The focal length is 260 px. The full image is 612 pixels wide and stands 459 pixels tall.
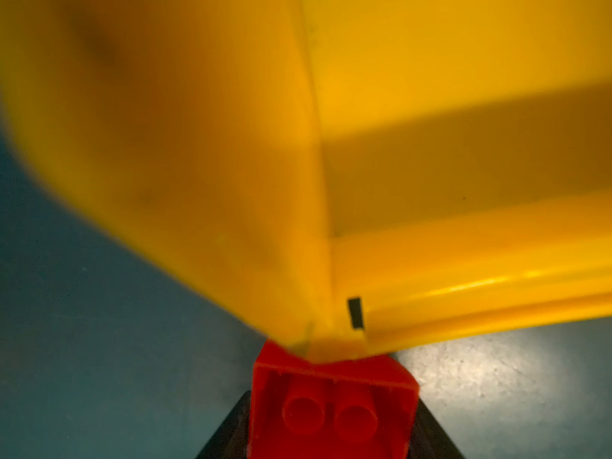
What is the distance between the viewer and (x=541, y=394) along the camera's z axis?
0.086m

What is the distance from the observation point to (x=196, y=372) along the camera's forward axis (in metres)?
0.103

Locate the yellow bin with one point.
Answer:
(200, 158)

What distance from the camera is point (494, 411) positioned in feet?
0.293

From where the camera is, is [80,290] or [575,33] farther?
[80,290]

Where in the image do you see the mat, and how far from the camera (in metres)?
(478, 381), 0.089 metres

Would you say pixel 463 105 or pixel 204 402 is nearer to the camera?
pixel 463 105

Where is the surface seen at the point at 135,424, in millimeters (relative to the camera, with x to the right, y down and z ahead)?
(-71, 77, 111)

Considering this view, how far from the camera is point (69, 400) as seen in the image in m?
0.113

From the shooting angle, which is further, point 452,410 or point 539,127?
point 452,410

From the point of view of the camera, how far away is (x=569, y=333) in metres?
0.082

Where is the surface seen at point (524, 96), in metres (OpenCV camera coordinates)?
(0.060, -0.034, 0.067)

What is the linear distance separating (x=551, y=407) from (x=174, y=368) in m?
0.145

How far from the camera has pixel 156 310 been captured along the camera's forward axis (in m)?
0.102

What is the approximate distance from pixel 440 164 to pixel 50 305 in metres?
0.150

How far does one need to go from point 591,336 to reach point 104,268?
178 millimetres

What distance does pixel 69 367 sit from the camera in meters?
0.111

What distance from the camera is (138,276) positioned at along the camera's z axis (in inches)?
3.99

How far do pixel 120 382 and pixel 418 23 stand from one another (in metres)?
0.158
